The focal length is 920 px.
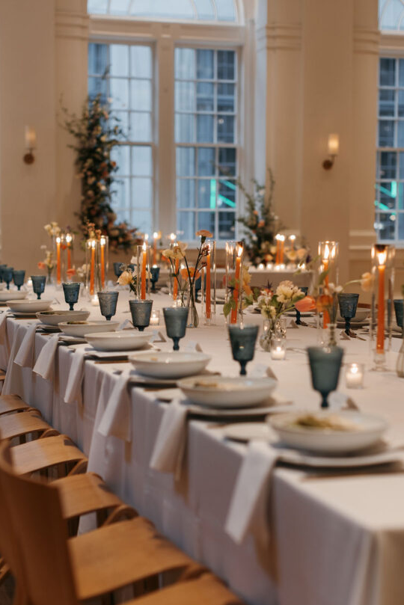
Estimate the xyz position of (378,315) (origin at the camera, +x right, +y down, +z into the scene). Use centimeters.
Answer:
(55, 4, 286)

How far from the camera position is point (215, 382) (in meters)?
2.48

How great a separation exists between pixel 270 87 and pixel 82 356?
8059 mm

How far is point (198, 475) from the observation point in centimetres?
219

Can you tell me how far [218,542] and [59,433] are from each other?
5.62ft

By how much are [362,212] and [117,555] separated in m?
9.58

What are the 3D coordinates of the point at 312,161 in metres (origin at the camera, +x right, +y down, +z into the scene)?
(1.30, -1.66, 10.89)

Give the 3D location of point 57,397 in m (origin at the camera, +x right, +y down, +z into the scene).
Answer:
(-0.64, 0.42, 4.08)

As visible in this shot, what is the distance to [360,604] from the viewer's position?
1.47m

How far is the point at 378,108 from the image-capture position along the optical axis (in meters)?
12.0

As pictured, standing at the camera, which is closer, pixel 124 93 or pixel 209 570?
pixel 209 570

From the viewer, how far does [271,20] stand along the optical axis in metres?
10.8

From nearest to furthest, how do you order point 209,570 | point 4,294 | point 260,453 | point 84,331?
point 260,453 → point 209,570 → point 84,331 → point 4,294

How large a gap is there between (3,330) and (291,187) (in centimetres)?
667

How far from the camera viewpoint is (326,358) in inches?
87.6

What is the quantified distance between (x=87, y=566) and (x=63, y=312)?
227 cm

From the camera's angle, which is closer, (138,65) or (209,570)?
(209,570)

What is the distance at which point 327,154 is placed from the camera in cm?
1093

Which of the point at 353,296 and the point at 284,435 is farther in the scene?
the point at 353,296

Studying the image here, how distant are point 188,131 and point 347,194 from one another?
2091 millimetres

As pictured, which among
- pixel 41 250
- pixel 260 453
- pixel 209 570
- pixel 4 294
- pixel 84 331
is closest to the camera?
pixel 260 453

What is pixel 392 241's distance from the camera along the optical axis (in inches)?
472

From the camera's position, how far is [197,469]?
7.21ft
